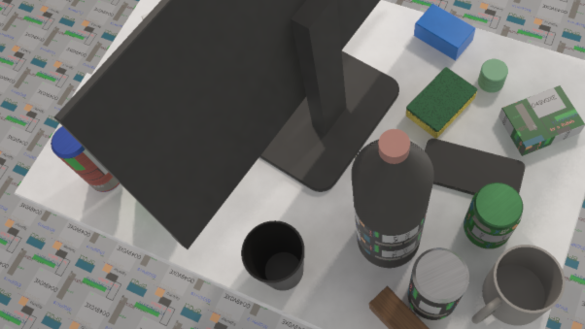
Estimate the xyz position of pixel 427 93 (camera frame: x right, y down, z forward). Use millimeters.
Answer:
(200, -105, 936)

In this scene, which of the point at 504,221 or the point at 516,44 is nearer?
the point at 504,221

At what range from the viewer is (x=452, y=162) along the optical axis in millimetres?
909

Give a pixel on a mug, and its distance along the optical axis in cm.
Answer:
[522,285], 83.3 cm

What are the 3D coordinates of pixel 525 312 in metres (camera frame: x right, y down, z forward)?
(0.274, 0.175, 0.742)

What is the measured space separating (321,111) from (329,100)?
0.064ft

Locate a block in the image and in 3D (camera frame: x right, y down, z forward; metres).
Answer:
(401,321), at (0.138, 0.199, 0.801)

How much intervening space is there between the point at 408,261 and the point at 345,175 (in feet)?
0.513

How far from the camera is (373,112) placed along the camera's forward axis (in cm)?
95.5

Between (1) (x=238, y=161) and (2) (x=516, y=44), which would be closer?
(1) (x=238, y=161)

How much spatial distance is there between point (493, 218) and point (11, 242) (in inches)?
61.32

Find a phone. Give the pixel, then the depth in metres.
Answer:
[471, 167], 0.903 metres

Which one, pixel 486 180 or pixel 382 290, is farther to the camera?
pixel 486 180

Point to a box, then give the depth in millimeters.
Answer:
(541, 120), 896 millimeters

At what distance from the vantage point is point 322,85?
829mm

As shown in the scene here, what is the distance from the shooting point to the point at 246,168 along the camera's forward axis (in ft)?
2.724

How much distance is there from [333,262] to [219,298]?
939mm

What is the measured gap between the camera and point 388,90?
0.966m

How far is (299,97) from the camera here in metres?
0.858

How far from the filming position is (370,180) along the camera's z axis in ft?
2.113

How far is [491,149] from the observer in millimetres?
918
